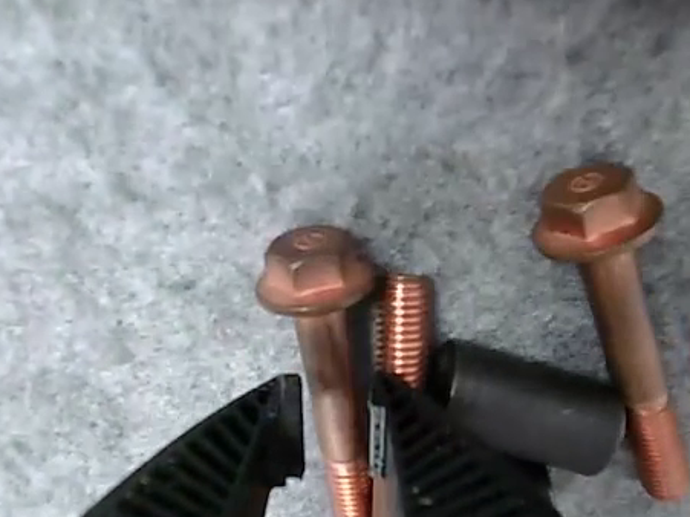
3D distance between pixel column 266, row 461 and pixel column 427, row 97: 0.07 meters
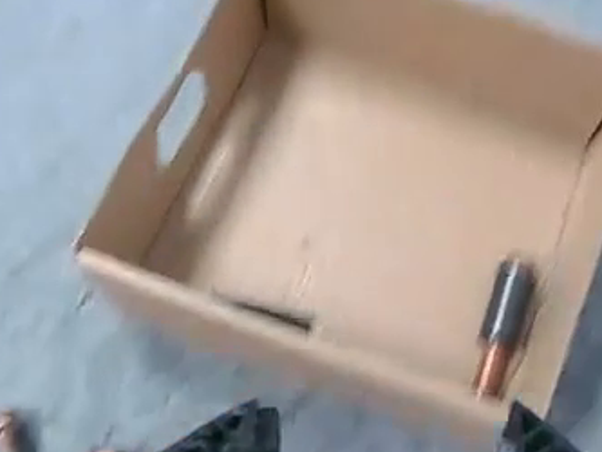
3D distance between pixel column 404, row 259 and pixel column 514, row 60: 0.11 meters
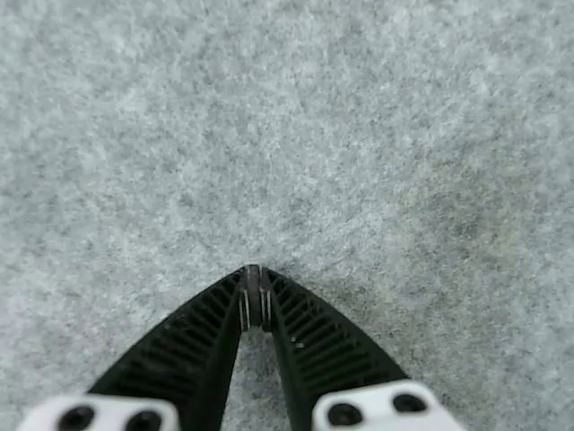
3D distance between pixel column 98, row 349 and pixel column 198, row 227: 0.05 meters
